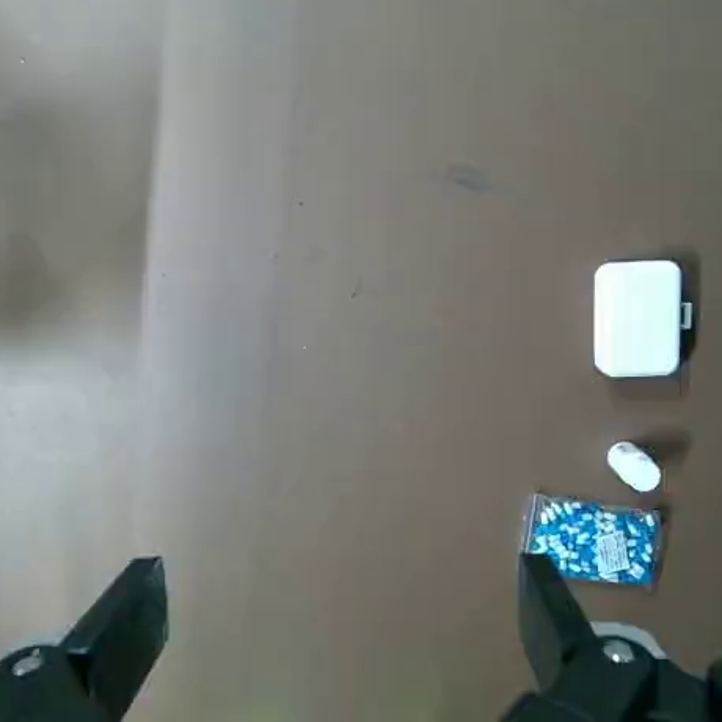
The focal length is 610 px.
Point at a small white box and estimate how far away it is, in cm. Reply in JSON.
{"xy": [641, 314], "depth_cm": 56.4}
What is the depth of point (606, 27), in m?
0.559
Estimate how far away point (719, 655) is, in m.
0.644
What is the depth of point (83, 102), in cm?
58.4
